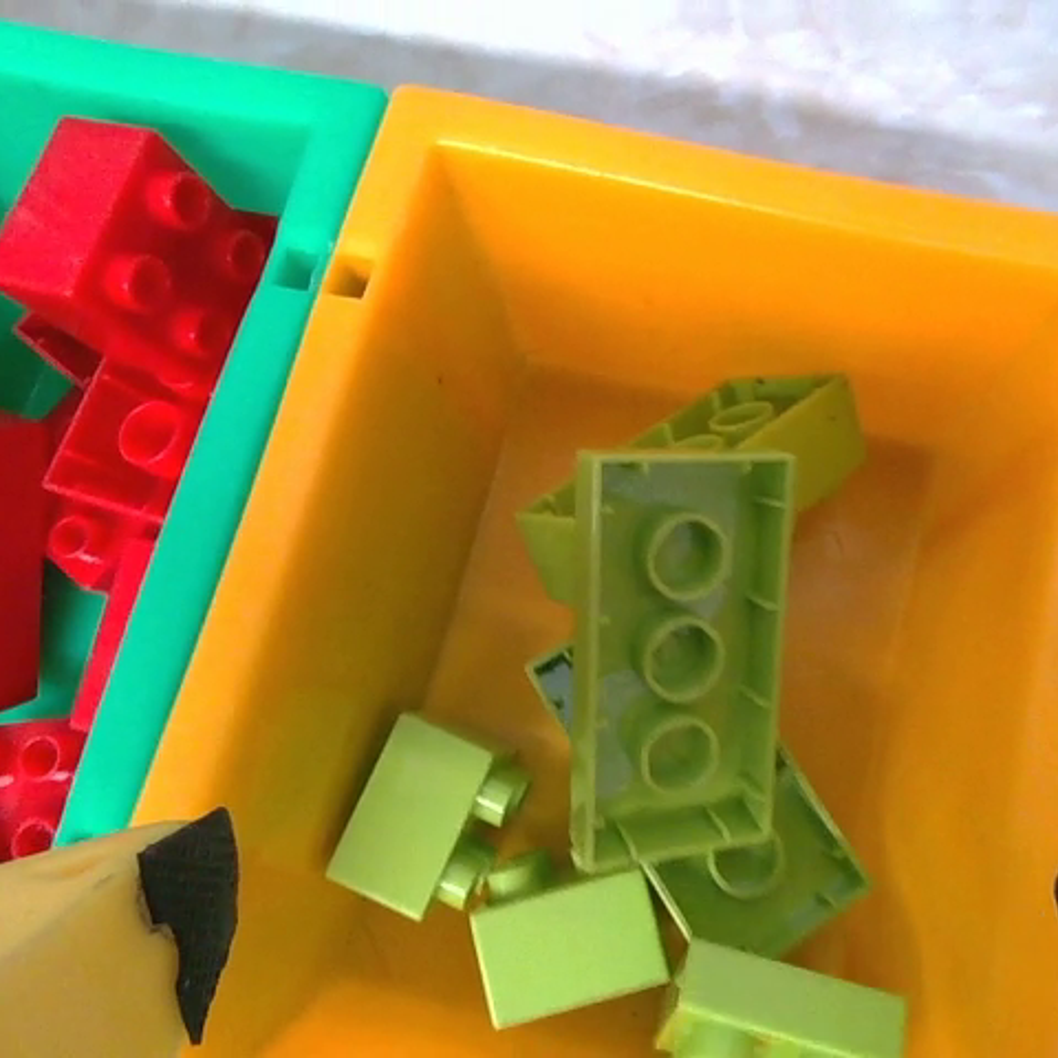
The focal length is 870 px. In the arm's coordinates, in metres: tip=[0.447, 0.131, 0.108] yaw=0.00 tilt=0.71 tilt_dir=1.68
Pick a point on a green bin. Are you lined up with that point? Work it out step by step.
Green bin: at (199, 78)
Where the gripper would land, going straight down: (668, 836)
Offset right in the image ≈ -0.075 m
Offset up in the image ≈ 0.121 m
Image right, in the arm's axes = (cos(yaw), sin(yaw)) = (cos(0.00), sin(0.00)) = (1.000, 0.000)
Image up, in the arm's axes = (-sin(yaw), cos(yaw)) = (0.000, 1.000)
Move = offset right · image right + offset up · image up = -0.075 · (1.000, 0.000) + 0.121 · (0.000, 1.000) = (-0.075, 0.121) m
New position = tip + move = (0.447, 0.131) + (-0.075, 0.121) = (0.372, 0.252) m
Length of the move = √((-0.075)² + 0.121²) = 0.142 m
Lined up (within 0.02 m)? 0.142 ≥ 0.02, so no
